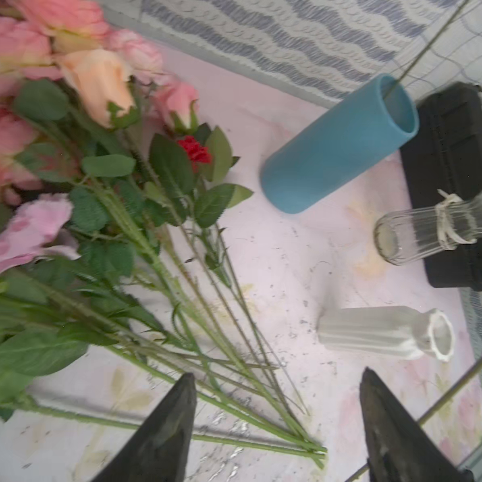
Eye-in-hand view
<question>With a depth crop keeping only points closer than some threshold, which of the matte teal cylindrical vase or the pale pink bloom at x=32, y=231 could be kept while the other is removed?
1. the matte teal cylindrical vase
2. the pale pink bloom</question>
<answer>2. the pale pink bloom</answer>
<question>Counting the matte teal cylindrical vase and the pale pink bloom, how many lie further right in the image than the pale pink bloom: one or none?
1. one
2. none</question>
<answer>1. one</answer>
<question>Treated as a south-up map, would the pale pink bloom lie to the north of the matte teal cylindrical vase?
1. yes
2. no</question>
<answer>1. yes</answer>
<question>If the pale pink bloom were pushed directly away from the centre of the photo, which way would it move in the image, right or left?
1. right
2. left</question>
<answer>2. left</answer>
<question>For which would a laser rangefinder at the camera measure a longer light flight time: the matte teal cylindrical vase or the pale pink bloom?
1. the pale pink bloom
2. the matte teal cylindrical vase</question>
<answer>2. the matte teal cylindrical vase</answer>
